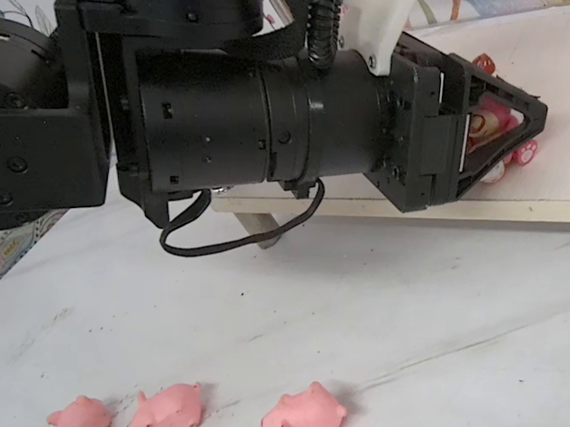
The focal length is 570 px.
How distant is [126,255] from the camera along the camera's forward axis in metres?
0.657

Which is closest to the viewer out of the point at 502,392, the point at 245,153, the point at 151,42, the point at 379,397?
the point at 151,42

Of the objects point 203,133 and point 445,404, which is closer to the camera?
point 203,133

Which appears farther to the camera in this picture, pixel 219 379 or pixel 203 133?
pixel 219 379

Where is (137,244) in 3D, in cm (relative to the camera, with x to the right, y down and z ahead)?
(-14.2, 3.2, 66.7)

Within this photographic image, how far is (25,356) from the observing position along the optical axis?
617mm

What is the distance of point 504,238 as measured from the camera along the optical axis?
377 millimetres

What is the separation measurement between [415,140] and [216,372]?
0.259 meters

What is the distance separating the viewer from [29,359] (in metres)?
0.609

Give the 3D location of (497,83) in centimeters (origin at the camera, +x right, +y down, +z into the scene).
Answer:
(10.6, -6.2, 27.3)

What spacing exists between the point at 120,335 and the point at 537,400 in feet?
1.258

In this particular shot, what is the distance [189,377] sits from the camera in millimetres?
460

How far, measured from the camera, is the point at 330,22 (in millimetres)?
248

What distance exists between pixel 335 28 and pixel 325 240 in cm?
25.7

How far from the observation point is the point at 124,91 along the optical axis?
250 millimetres

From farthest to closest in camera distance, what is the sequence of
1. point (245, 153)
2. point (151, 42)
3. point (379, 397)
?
point (379, 397) > point (245, 153) > point (151, 42)

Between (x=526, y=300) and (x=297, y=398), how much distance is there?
0.149 metres

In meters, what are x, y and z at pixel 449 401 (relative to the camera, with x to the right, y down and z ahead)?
(0.094, 0.102, 0.313)

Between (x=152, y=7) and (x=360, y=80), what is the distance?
0.091 meters

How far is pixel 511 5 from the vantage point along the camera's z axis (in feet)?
2.112

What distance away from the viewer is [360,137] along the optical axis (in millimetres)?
272

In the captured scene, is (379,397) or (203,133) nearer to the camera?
(203,133)

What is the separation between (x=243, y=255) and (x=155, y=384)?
12.4cm
